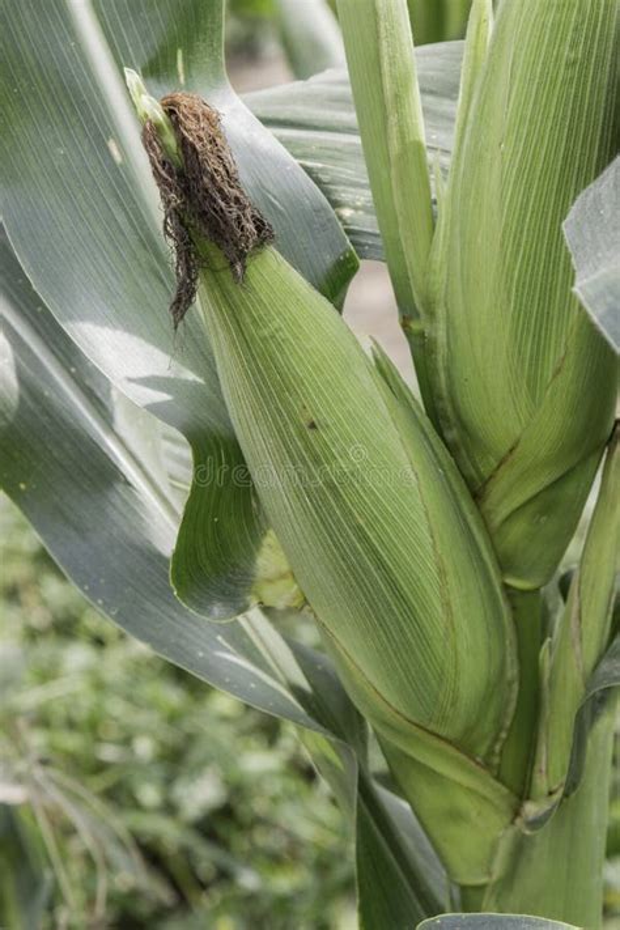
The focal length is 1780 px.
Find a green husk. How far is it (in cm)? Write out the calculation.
Location: (361, 506)
Opposite edges: (228, 275), (491, 754)
Apparent size = √((491 − 228)² + (754 − 275)²) = 546 px
Real size ≈ 18.0 cm
Distance from the camera = focal length × real size / apparent size = 1780 × 18.0 / 546 = 58.7 cm
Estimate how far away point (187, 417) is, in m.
0.622
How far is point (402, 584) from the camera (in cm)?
58.9
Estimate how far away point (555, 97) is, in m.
0.553
